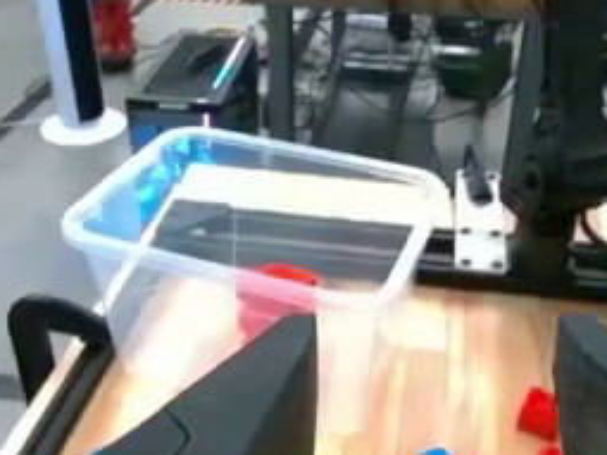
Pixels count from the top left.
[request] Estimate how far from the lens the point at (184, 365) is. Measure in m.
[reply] The camera is 0.624 m from the point at (184, 365).
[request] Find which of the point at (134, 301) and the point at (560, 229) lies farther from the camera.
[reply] The point at (560, 229), I'd say.
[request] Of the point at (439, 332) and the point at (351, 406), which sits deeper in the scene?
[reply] Farther: the point at (439, 332)
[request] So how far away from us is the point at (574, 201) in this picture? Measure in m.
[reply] The point at (574, 201) sits about 0.676 m away.
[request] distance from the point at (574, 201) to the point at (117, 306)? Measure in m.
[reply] Approximately 0.401 m.
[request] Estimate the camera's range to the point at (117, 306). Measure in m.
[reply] I'd say 0.612 m.
